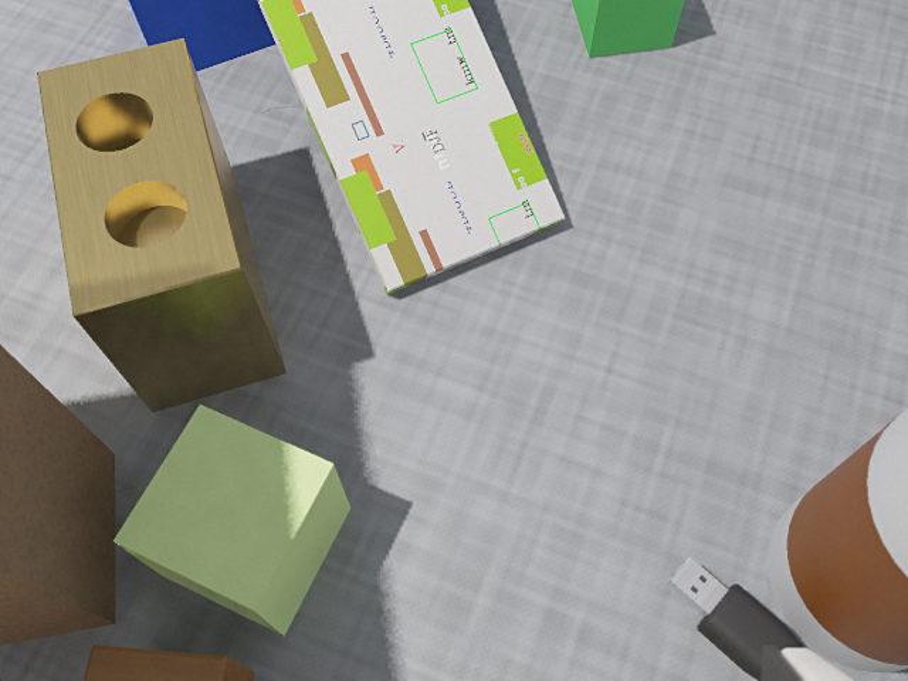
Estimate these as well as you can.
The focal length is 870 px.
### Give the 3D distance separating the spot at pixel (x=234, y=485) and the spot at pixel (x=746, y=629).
5 inches

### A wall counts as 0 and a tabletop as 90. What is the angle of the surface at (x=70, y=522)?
0°

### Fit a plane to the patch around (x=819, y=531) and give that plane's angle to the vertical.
0°

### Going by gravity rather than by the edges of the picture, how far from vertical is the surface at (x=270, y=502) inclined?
90°

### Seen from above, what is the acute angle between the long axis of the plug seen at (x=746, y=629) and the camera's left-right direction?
44°

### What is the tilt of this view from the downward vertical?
27°

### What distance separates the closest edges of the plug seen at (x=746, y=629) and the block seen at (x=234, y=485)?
3 inches

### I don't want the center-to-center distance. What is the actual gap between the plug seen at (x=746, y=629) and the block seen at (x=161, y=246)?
5 inches

